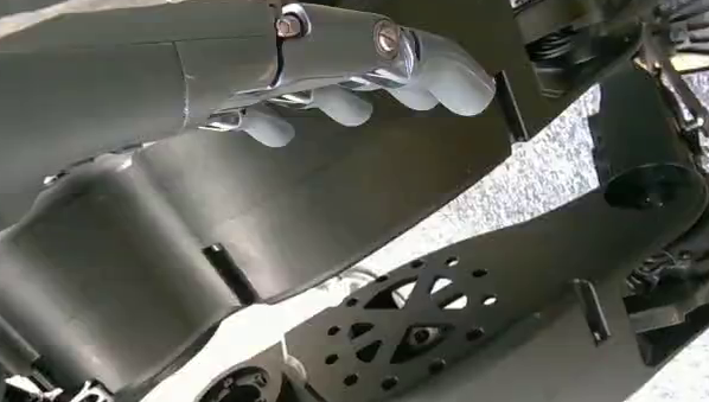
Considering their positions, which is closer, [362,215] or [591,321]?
[362,215]

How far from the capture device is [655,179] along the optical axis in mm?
334

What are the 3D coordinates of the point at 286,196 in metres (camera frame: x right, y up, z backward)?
(-0.028, 0.002, -0.208)

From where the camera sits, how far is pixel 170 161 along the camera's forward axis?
0.20 metres

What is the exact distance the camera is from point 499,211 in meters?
0.98

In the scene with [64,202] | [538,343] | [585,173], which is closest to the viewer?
[64,202]

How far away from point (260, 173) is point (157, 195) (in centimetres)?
4.4

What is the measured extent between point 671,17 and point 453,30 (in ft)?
1.68

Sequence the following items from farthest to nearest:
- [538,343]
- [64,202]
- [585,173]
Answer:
[585,173] > [538,343] > [64,202]

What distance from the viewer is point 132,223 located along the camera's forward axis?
0.21 m

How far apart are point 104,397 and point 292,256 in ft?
0.35

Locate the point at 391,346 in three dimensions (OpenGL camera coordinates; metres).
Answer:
(0.021, -0.085, -0.290)

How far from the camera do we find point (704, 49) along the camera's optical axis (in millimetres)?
593

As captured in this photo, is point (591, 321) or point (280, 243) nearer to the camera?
point (280, 243)

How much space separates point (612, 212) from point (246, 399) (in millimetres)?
252

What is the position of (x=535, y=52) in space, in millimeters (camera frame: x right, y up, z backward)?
(85, 69, -246)

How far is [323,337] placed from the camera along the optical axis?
0.33m

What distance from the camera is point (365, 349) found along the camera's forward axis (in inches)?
11.76

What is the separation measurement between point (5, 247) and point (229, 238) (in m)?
0.08

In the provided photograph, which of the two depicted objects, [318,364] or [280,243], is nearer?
[280,243]

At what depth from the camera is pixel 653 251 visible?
0.911ft

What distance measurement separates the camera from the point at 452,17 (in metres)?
0.22

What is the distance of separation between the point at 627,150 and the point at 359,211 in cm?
24.9
